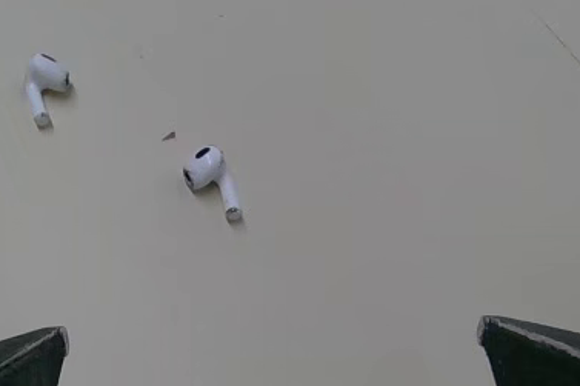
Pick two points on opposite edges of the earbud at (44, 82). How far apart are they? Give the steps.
Actual size ≈ 2.2 cm
Endpoints: (31, 108), (56, 61)
Size in pixels = √((56 - 31)² + (108 - 61)²) = 53 px
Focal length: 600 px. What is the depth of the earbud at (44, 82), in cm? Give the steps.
Distance from the camera = focal length · actual size / size in pixels = 600 · 2.2 / 53 = 24.9 cm
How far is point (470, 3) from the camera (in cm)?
30.7
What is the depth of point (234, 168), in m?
0.232
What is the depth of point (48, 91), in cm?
24.0
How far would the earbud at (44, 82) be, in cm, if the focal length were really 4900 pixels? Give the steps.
Distance from the camera = focal length · actual size / size in pixels = 4900 · 2.2 / 53 = 203.4 cm
